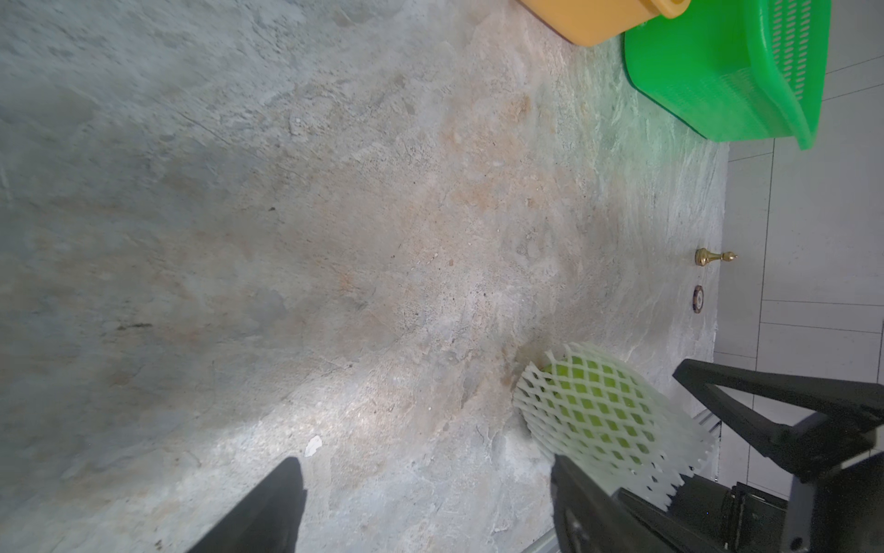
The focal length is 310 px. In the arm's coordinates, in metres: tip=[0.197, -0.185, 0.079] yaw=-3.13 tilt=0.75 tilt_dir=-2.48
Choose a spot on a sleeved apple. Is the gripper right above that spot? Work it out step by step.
Sleeved apple: at (597, 407)
Going straight down, the gripper lands at: (347, 398)
Gap right in the image ≈ 0.150 m
Gap up in the image ≈ -0.025 m
Image right, in the arm's axes = (cos(yaw), sin(yaw)) = (cos(-3.13), sin(-3.13)) = (-1.000, -0.012)
Image up, in the arm's axes = (-sin(yaw), cos(yaw)) = (0.012, -1.000)
Move = gap right × image right + gap up × image up = 0.150 × (-1.000, -0.012) + (-0.025) × (0.012, -1.000) = (-0.150, 0.023) m
Goal = tip + move = (0.197, -0.185) + (-0.150, 0.023) = (0.047, -0.162) m
Distance to move = √((-0.150)² + 0.023²) = 0.152 m
Lined up (within 0.02 m)? 0.152 ≥ 0.02, so no
